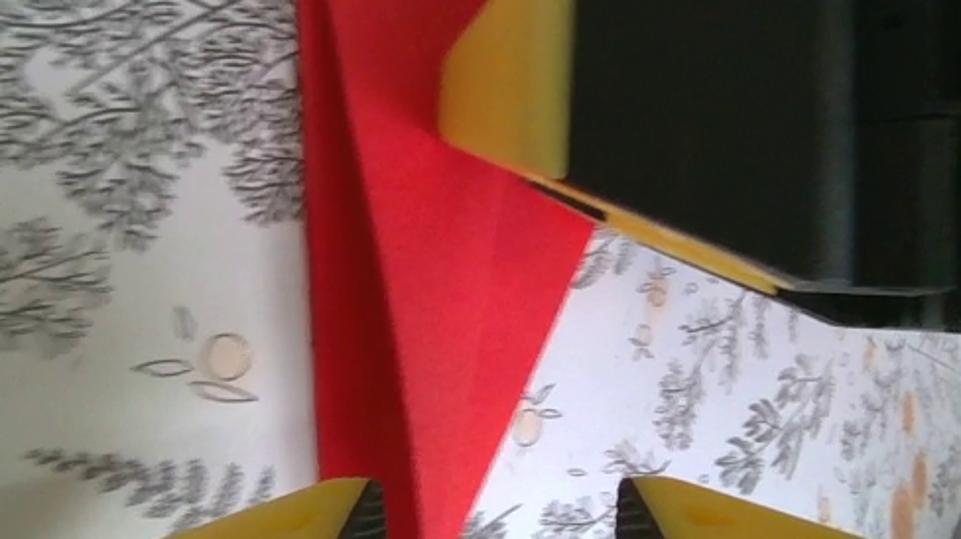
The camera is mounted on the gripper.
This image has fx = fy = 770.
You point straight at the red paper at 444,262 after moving 0.01 m left and 0.00 m up.
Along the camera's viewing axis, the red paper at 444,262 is 0.14 m out.
